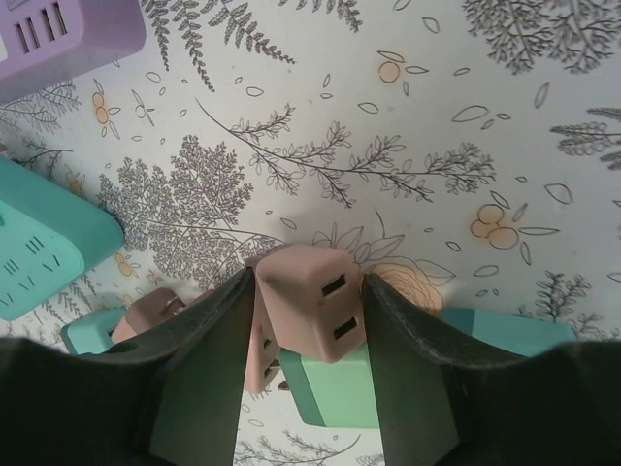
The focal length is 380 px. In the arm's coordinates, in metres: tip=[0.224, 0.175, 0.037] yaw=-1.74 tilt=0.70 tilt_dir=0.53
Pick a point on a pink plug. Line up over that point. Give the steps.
Pink plug: pixel (312, 303)
Going straight down, the gripper lands at: (307, 280)
Error right in the picture ≈ 0.008 m
Error up in the picture ≈ -0.002 m
Picture right, in the arm's axes = (cos(yaw), sin(yaw)) = (cos(-1.74), sin(-1.74)) = (-0.168, -0.986)
Picture up, in the arm's axes = (-sin(yaw), cos(yaw)) = (0.986, -0.168)
Move = error right × picture right + error up × picture up = 0.008 × (-0.168, -0.986) + (-0.002) × (0.986, -0.168) = (-0.003, -0.008) m
Goal = tip + move = (0.224, 0.175) + (-0.003, -0.008) = (0.221, 0.167) m
Distance to move = √((-0.003)² + (-0.008)²) = 0.009 m
Lined up already (within 0.02 m)? 0.009 < 0.02, so yes
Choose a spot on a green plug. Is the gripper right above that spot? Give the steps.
Green plug: pixel (343, 388)
Going straight down, the gripper lands at: (307, 280)
Error right in the picture ≈ 0.017 m
Error up in the picture ≈ -0.046 m
Picture right, in the arm's axes = (cos(yaw), sin(yaw)) = (cos(-1.74), sin(-1.74)) = (-0.168, -0.986)
Picture up, in the arm's axes = (-sin(yaw), cos(yaw)) = (0.986, -0.168)
Move = error right × picture right + error up × picture up = 0.017 × (-0.168, -0.986) + (-0.046) × (0.986, -0.168) = (-0.048, -0.009) m
Goal = tip + move = (0.224, 0.175) + (-0.048, -0.009) = (0.176, 0.166) m
Distance to move = √((-0.048)² + (-0.009)²) = 0.049 m
Lined up (within 0.02 m)? 0.049 ≥ 0.02, so no
